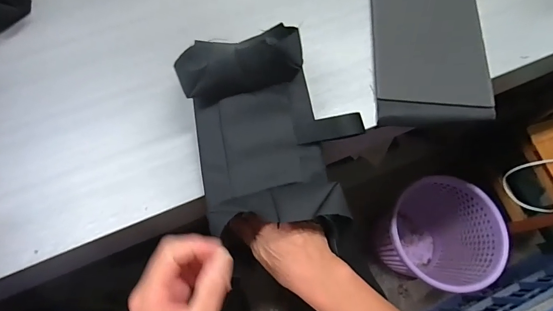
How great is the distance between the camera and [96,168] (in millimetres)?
424

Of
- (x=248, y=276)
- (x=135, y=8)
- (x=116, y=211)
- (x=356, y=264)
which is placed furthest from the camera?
(x=356, y=264)

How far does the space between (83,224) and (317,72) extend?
1.179 ft

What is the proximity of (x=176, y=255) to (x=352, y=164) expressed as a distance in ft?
2.521

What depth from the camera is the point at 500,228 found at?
2.970ft

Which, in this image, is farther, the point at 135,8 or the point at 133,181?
the point at 135,8

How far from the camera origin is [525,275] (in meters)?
1.035

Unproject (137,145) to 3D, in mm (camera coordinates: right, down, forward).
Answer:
(-176, -12, 433)

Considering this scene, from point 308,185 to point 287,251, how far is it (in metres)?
0.082

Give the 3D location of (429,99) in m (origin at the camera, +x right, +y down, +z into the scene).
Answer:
(0.198, -0.073, 0.479)

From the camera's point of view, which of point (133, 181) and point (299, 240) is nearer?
point (299, 240)

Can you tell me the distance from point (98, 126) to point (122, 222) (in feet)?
0.412

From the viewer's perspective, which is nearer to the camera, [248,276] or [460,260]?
[248,276]

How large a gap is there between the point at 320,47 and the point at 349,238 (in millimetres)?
784

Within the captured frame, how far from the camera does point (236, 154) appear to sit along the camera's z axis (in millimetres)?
415

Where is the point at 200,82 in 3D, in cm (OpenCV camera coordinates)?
(-8.7, -8.2, 39.3)

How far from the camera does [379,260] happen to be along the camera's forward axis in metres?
1.134

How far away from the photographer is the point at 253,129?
0.421 metres

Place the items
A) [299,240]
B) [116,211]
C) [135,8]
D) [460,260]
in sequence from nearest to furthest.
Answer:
1. [299,240]
2. [116,211]
3. [135,8]
4. [460,260]

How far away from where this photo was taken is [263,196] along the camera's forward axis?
15.29 inches

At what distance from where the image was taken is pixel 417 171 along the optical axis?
1.145 metres

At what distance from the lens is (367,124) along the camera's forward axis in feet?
1.563

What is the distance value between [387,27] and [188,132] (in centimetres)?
32.3
